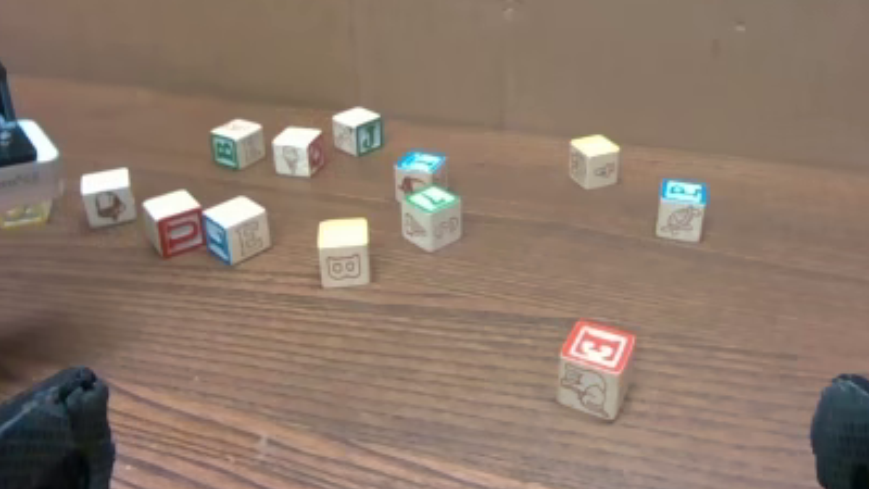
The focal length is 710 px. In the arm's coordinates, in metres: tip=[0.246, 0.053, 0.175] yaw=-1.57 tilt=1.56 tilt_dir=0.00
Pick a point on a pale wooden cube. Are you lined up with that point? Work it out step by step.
Pale wooden cube: at (598, 348)
Where the gripper would land if it went straight down: below the picture
Offset right in the picture ~ 0.058 m
Offset up in the picture ~ 0.192 m
Picture right, in the arm's axes = (cos(yaw), sin(yaw)) = (cos(-1.57), sin(-1.57)) = (0.001, -1.000)
Picture up, in the arm's axes = (-sin(yaw), cos(yaw)) = (1.000, 0.001)
Move = offset right * picture right + offset up * picture up = 0.058 * (0.001, -1.000) + 0.192 * (1.000, 0.001) = (0.192, -0.058) m
Goal = tip + move = (0.246, 0.053) + (0.192, -0.058) = (0.438, -0.005) m
Distance to move = sqrt(0.192**2 + (-0.058)**2) = 0.201 m
Lined up (within 0.02 m)? 0.201 >= 0.02, so no
